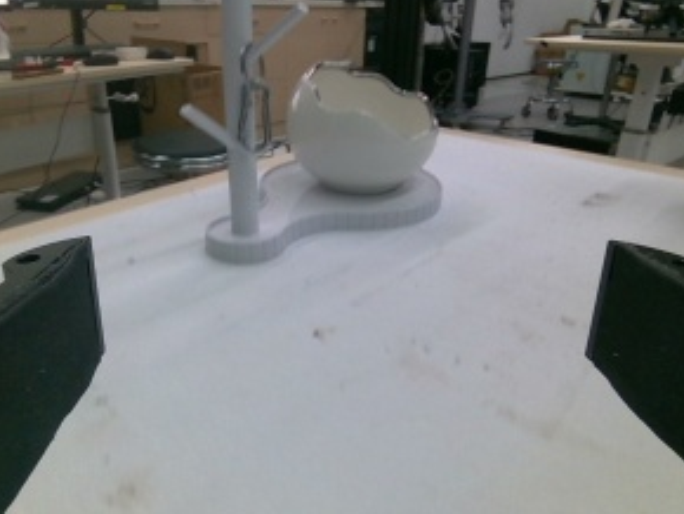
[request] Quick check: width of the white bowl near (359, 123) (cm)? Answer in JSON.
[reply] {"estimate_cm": 12.3}
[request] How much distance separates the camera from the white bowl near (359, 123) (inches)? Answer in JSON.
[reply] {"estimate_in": 15.6}
